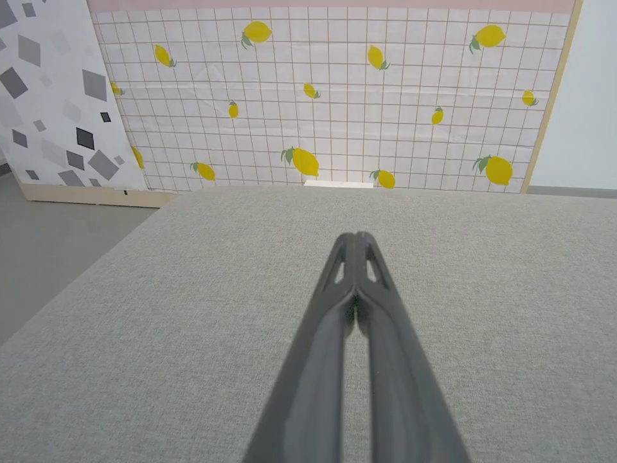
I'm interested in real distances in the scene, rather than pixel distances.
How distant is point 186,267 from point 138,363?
108 millimetres

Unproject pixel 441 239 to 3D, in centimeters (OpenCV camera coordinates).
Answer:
(14.2, 0.8, 32.5)

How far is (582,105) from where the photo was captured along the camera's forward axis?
2.868 feet

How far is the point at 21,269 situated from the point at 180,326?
3.268ft

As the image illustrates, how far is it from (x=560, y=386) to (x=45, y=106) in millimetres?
1401

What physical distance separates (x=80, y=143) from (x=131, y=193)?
21.7cm

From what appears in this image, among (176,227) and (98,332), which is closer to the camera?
(98,332)

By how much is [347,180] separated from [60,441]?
2.857 ft

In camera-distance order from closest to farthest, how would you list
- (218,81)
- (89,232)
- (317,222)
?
(317,222), (218,81), (89,232)

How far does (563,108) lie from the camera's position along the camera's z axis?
886 millimetres

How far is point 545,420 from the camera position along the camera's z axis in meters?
0.175

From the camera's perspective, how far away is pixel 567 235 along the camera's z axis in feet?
1.040

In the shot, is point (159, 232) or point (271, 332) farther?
point (159, 232)

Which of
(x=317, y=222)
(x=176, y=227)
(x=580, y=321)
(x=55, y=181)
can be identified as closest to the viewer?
(x=580, y=321)

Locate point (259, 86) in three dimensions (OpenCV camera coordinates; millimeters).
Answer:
(-135, -405, 873)

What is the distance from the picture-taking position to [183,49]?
2.812 feet

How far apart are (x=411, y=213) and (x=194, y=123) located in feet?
2.675

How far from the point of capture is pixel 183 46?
85.3 centimetres

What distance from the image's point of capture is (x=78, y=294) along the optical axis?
0.329 meters

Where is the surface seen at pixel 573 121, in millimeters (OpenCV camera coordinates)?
(858, -356, 904)

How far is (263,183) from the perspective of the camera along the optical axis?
101.4 centimetres

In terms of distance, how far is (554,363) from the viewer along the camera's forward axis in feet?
0.658
